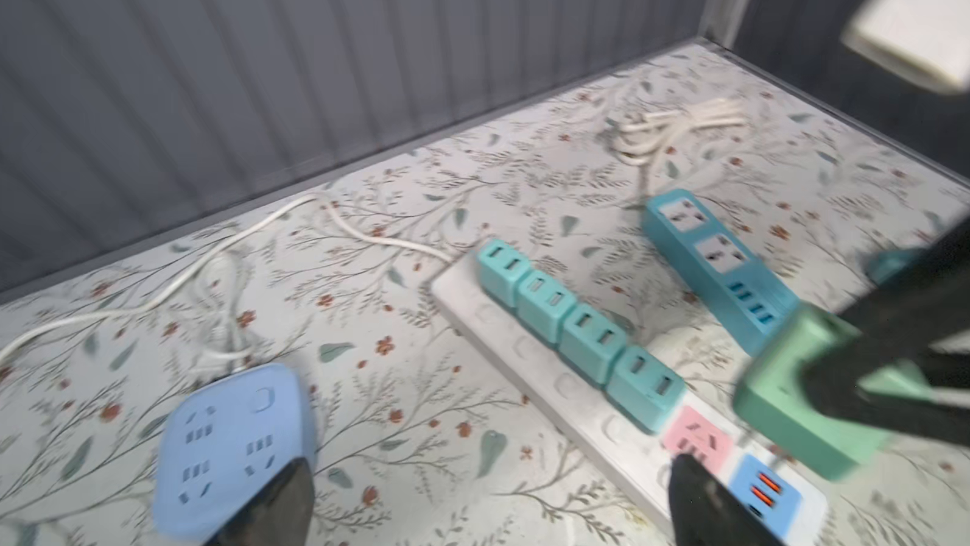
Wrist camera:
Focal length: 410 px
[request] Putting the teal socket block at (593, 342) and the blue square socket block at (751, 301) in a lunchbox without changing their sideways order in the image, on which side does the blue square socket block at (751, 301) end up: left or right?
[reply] right
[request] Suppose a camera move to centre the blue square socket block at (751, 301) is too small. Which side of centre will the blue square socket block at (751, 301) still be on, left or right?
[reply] right
